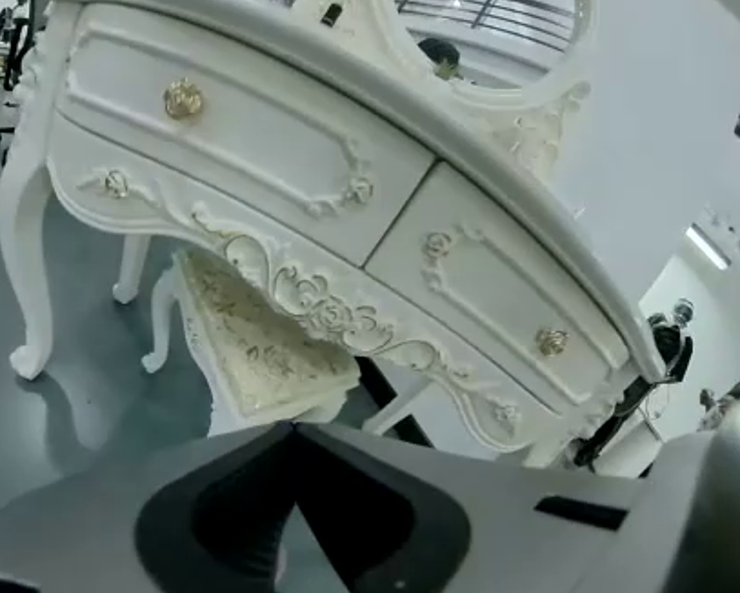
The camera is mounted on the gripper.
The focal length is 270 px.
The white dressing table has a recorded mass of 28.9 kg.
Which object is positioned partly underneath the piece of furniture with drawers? A seat with a patterned, cream-coloured top is partly underneath it.
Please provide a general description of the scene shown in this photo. The photo shows an ornate white piece of furniture with carved decoration, drawers and metallic flower-shaped knobs, seen at a tilted angle. A matching seat with a patterned top and a mirror are also visible, in a room with pale walls and a grey floor. Part of a dark gripper appears along the bottom edge.
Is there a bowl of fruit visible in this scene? No, there is not.
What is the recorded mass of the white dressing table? 28.9 kg
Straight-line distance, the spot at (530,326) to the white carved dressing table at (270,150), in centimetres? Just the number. 32.5
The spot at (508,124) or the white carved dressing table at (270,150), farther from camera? spot at (508,124)
